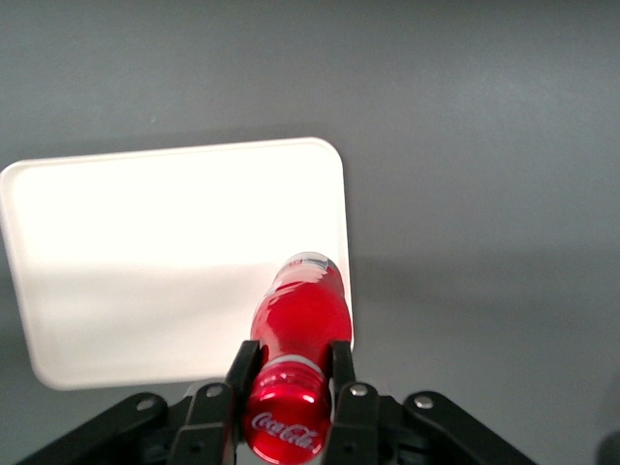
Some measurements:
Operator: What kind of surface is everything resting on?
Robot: It is a plain, smooth grey surface.
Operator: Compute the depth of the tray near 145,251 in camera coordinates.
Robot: 43.2 cm
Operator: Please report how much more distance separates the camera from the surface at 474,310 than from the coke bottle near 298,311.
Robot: 27.6 cm
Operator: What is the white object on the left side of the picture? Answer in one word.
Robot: Tray
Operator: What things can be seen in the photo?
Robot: A red Coca-Cola bottle, a white tray and the black jaws of a gripper are in view on a grey surface.
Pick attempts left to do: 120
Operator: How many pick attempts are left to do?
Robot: 120 pick attempts
